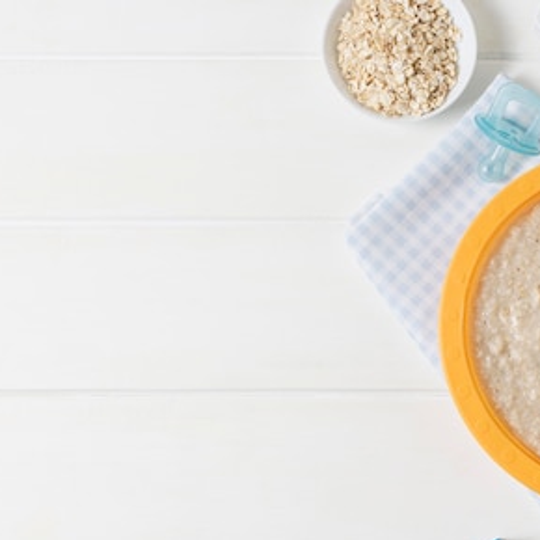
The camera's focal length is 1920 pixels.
From the image, estimate how long the blue pacifier really is. (Unit: cm) A rough figure will do. Leave out the unit.
Answer:
5
Estimate the real-world distance between the orange bowl at (499, 427) and the blue and white gingham napkin at (414, 289). (Unit: cm) A rough figure will do. Leave out the unit.
Answer:
9
Estimate depth: the orange bowl at (499, 427). (Unit: cm) A rough figure will do. Leave out the unit.
Answer:
89
What is the distance between the camera and the blue and white gingham napkin, in cm? A rough figure will do. Leave out the unit.
Answer:
93
